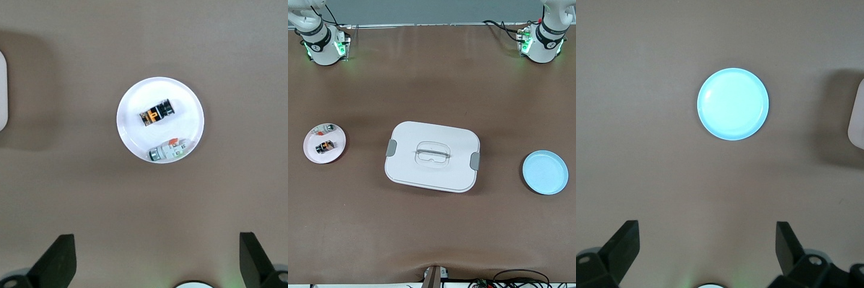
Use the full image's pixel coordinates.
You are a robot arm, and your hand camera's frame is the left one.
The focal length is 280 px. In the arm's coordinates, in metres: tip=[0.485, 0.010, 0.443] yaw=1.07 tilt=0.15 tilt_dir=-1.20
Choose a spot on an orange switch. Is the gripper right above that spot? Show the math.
Orange switch: at (157, 113)
Where the gripper would land: (188, 117)
Offset right in the picture ≈ -0.060 m
Offset up in the picture ≈ 0.013 m
Picture right, in the arm's axes = (cos(yaw), sin(yaw)) = (cos(1.07), sin(1.07)) = (0.480, 0.877)
Picture up, in the arm's axes = (-sin(yaw), cos(yaw)) = (-0.877, 0.480)
Move = offset right * picture right + offset up * picture up = -0.060 * (0.480, 0.877) + 0.013 * (-0.877, 0.480) = (-0.040, -0.046) m
Target = tip + move = (0.485, 0.010) + (-0.040, -0.046) = (0.445, -0.036) m
Length of the move = sqrt((-0.040)^2 + (-0.046)^2) = 0.061 m
Lined up (within 0.02 m)? 0.061 >= 0.02, so no
